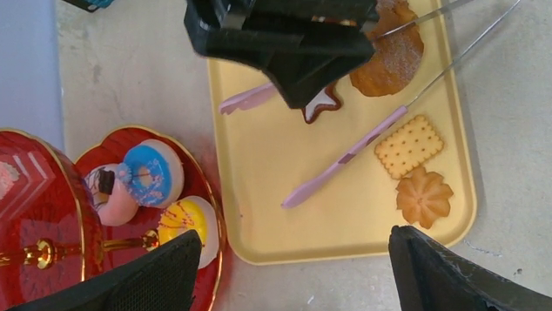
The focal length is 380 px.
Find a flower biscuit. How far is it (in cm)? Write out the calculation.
Position in the image: (424, 197)
Opposite edges: (402, 213), (444, 183)
Size in the image = sqrt((444 - 402)^2 + (213 - 183)^2) = 52 px
True size: about 3.9 cm
Distance from the camera = focal length * true size / size in the image = 380 * 3.9 / 52 = 28.5 cm
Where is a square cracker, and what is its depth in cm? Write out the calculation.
Position in the image: (408, 145)
Opposite edges: (382, 164), (435, 129)
Size in the image = sqrt((435 - 382)^2 + (164 - 129)^2) = 64 px
True size: about 4.8 cm
Distance from the camera = focal length * true size / size in the image = 380 * 4.8 / 64 = 28.5 cm
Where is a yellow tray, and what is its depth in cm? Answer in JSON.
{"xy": [294, 232], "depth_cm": 33.5}
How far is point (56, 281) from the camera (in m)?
0.295
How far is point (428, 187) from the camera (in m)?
0.278
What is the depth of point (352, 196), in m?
0.313
